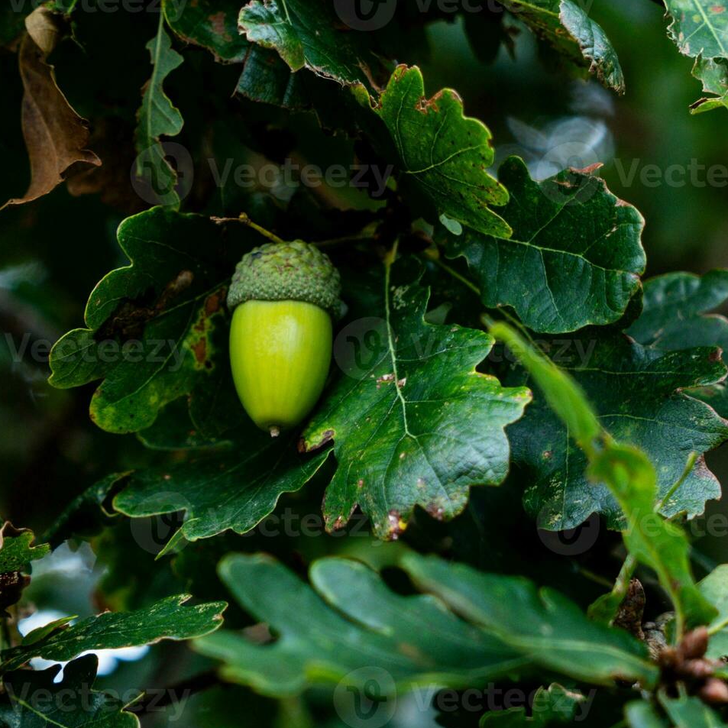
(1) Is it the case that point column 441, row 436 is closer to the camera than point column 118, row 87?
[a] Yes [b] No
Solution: [a]
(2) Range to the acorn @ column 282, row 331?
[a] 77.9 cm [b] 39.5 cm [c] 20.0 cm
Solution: [c]
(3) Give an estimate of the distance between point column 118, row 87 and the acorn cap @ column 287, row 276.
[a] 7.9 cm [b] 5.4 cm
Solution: [b]
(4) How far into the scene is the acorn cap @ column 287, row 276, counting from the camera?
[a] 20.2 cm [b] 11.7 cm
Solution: [a]
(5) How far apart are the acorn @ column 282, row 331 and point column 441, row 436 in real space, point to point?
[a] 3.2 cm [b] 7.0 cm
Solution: [a]
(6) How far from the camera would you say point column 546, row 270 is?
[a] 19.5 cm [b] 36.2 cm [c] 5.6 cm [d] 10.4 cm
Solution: [a]
